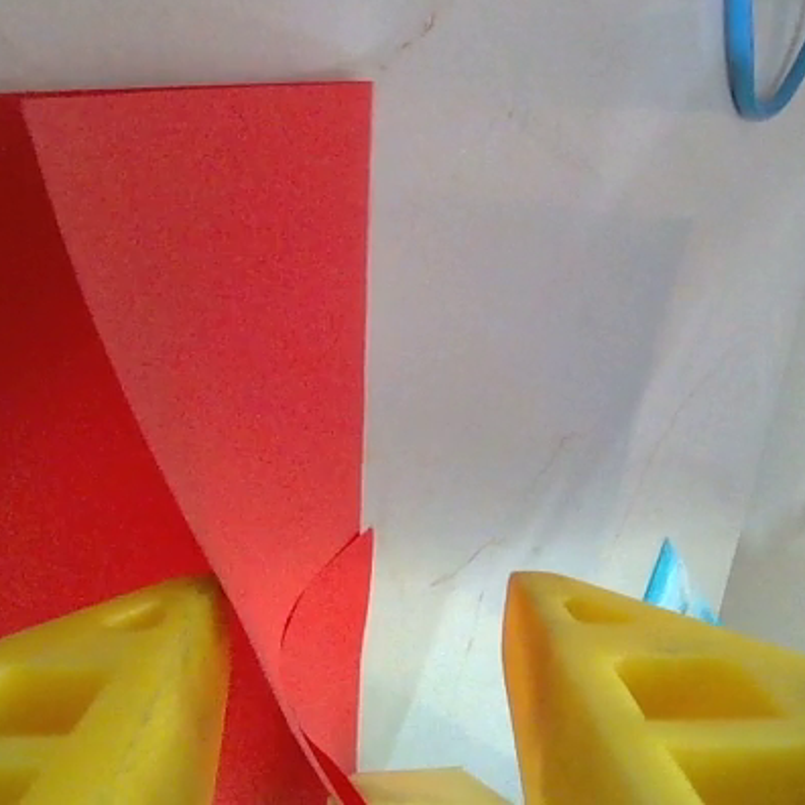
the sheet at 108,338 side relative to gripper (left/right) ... left
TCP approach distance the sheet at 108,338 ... 0.04 meters
